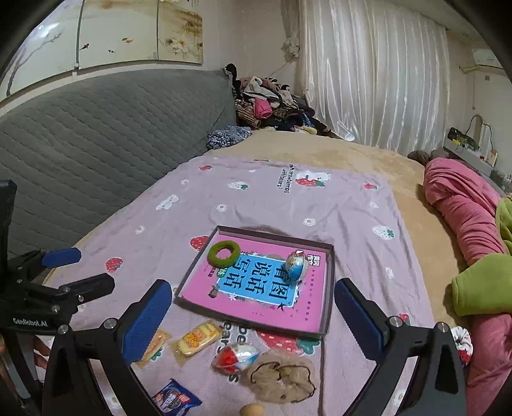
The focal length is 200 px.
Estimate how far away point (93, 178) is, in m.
0.54
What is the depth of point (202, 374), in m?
0.25
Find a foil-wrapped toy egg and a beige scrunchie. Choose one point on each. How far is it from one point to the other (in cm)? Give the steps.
Foil-wrapped toy egg: pixel (296, 266), depth ≈ 38.6 cm
Beige scrunchie: pixel (280, 379), depth ≈ 22.2 cm
Difference across the image ≈ 15.1 cm
Depth difference = 38.6 - 22.2 = 16.4 cm
Straight-line distance = sqrt(difference across the image^2 + depth difference^2) = sqrt(15.1^2 + 16.4^2) = 22.3 cm
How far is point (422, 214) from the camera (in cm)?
57.2
